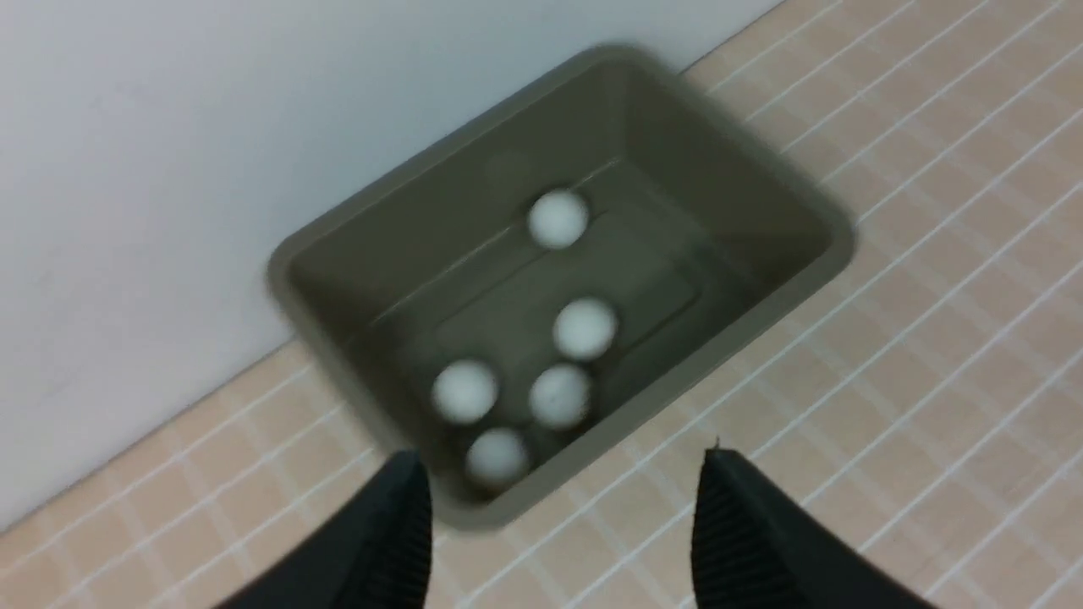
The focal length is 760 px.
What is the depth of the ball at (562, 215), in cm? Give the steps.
True size ≈ 4.4 cm
Endpoints: (533, 237), (583, 200)
Size in the image = √((583 − 533)² + (237 − 200)²) = 62 px
Depth = focal length × true size / size in the image = 760 × 4.4 / 62 = 53.9 cm
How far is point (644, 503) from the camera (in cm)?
47.3
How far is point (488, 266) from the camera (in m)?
0.56
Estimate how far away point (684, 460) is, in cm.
48.2
